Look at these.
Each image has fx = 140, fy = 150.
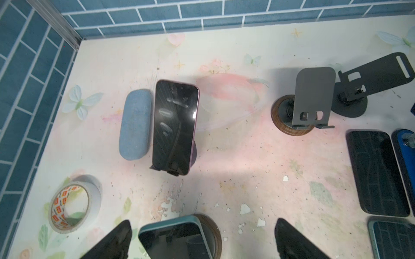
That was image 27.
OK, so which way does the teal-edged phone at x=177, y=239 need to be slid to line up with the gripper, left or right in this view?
right
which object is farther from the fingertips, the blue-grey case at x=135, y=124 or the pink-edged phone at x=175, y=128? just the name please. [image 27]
blue-grey case
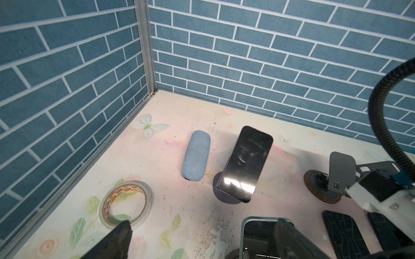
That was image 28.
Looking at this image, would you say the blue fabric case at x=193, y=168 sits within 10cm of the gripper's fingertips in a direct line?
no
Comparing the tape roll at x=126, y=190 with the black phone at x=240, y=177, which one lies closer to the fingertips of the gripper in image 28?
black phone
